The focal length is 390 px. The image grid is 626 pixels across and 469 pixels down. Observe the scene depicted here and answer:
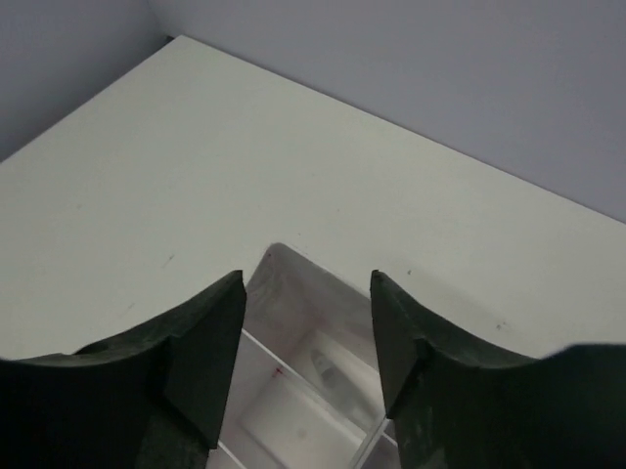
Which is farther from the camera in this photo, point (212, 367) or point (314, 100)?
point (314, 100)

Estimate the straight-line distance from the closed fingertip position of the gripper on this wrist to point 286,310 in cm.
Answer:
11.3

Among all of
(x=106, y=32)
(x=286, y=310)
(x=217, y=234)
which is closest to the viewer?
(x=286, y=310)

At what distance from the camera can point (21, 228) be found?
0.416 meters

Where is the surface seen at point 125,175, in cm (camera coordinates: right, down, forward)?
(-22.5, -6.5, 43.7)

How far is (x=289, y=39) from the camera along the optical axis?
0.435 meters

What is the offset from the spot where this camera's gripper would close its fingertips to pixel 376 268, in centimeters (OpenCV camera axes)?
(5.3, 1.3, 18.7)

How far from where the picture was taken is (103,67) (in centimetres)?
57.4

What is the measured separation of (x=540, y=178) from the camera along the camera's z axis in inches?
13.77

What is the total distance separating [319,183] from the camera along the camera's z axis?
0.394m

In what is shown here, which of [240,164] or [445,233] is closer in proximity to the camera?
[445,233]

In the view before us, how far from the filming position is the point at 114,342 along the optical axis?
3.17 inches

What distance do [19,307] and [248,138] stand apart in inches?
11.20

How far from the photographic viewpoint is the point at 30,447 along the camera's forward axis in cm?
4.7

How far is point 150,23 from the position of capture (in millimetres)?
598

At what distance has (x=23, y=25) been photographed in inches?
18.80

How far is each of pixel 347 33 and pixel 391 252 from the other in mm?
217

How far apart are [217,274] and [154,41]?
0.471 meters

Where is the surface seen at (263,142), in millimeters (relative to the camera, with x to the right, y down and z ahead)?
(-66, -102, 437)

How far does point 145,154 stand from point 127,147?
0.032 meters

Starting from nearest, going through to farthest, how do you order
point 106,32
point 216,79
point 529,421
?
point 529,421 → point 216,79 → point 106,32

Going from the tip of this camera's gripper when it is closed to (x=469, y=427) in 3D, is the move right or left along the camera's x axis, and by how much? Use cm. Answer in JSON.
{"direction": "right", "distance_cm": 2.8}

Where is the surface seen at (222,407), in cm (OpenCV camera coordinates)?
(-3.1, 5.5, 11.8)

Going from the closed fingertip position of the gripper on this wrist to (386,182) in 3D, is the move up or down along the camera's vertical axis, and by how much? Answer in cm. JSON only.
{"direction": "up", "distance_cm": 6.9}

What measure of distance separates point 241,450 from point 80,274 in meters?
0.236

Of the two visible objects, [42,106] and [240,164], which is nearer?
[240,164]

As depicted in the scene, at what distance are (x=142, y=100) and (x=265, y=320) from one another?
41.0 cm
